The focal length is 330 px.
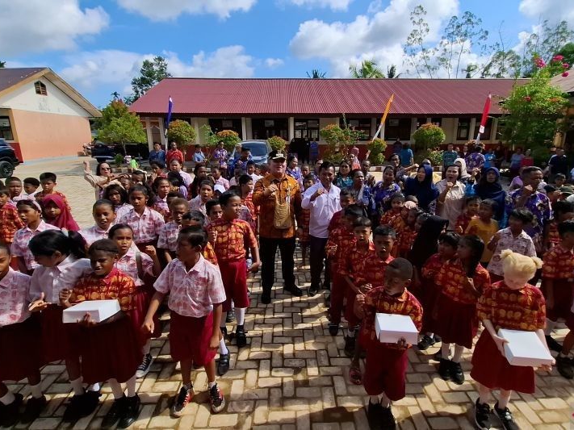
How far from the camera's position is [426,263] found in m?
3.15

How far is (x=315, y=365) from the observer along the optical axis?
3280mm

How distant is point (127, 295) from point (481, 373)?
9.01 feet

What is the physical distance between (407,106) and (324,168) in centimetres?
1695

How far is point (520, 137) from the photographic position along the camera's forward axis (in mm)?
11629

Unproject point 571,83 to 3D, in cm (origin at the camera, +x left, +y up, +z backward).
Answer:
(-1165, 538, -1317)

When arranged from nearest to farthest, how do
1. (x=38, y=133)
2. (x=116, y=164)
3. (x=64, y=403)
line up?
(x=64, y=403) < (x=116, y=164) < (x=38, y=133)

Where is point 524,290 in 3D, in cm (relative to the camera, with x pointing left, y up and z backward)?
(-171, -54, -233)

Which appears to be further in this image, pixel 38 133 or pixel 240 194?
pixel 38 133

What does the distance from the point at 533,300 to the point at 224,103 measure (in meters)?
19.0

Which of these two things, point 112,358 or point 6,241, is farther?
point 6,241

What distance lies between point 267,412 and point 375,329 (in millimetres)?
1246

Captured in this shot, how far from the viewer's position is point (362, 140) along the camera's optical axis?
19777 millimetres

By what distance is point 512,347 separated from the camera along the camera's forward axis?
198 cm

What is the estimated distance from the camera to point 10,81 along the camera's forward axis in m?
20.2

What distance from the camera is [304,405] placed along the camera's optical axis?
9.15ft

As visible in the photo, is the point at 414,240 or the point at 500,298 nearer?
the point at 500,298

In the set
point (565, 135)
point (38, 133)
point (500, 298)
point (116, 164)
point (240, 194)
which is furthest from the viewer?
point (38, 133)

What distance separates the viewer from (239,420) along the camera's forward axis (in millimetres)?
2648

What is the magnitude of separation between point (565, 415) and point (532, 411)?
242 millimetres

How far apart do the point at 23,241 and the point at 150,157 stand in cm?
907

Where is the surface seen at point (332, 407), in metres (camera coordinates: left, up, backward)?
(-0.38, -1.61, -2.76)

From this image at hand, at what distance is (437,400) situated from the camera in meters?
2.79
